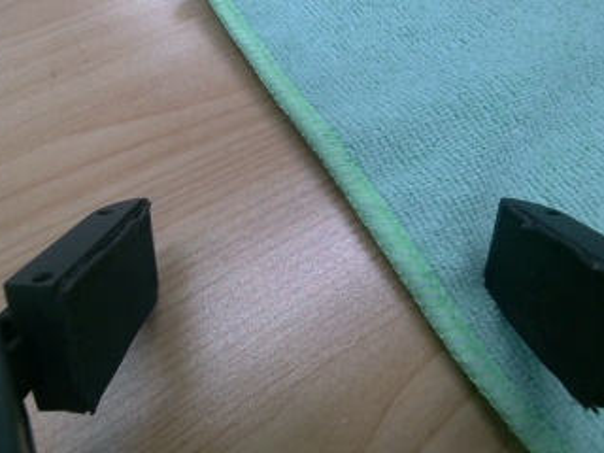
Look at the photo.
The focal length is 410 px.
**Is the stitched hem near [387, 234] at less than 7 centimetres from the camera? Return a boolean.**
false

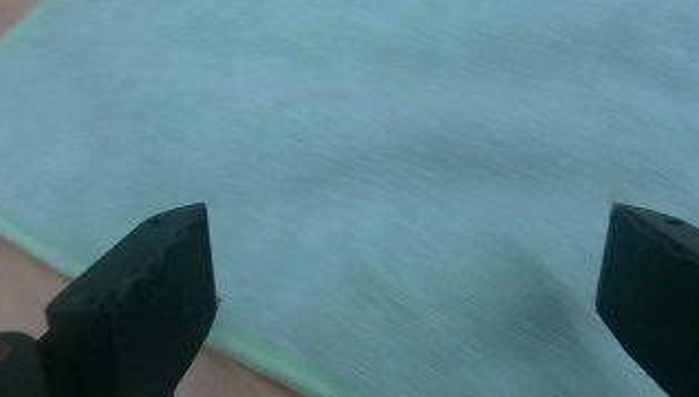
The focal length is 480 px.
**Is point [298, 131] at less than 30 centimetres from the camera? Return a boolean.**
true

